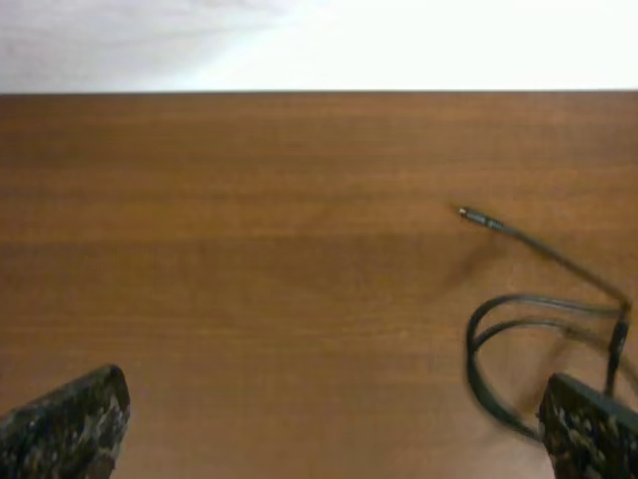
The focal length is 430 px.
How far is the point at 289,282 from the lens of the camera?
39.1cm

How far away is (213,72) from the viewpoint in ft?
1.334

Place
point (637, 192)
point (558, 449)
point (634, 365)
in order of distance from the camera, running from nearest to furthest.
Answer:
point (558, 449)
point (634, 365)
point (637, 192)

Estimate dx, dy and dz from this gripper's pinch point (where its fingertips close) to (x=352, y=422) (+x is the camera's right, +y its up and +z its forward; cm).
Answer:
(2.4, -12.0, 26.7)

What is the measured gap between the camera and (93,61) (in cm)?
39.2

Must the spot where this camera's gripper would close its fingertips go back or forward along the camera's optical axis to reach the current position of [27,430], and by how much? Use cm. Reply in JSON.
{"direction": "back", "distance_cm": 2.8}

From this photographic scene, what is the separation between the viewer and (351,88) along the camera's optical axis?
43.2 centimetres

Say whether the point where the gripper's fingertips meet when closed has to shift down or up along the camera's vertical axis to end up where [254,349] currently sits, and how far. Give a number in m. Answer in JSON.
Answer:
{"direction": "down", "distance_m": 0.061}

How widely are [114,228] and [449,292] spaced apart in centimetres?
31.2

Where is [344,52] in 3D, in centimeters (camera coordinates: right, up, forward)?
(2.3, 16.4, 37.7)

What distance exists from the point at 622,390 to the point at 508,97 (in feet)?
0.971

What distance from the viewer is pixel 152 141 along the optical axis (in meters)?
0.426

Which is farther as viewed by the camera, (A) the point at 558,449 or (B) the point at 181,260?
(B) the point at 181,260

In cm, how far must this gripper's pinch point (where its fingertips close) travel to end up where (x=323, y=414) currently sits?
29.2

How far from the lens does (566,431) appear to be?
0.279 ft

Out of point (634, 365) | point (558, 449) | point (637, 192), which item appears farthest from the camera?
point (637, 192)

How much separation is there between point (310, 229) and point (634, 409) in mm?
328

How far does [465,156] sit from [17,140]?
43.4cm

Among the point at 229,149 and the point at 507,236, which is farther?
the point at 229,149

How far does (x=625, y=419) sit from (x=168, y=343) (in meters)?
0.366

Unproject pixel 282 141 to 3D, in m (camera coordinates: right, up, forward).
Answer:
(-0.035, 0.095, 0.423)

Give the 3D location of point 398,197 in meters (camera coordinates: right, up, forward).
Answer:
(0.076, 0.040, 0.408)

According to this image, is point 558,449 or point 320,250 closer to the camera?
point 558,449

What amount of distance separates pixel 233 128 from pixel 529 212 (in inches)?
11.74

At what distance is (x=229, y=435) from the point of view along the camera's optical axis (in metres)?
0.362

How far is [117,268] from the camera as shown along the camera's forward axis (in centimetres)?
39.8

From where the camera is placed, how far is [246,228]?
404 mm
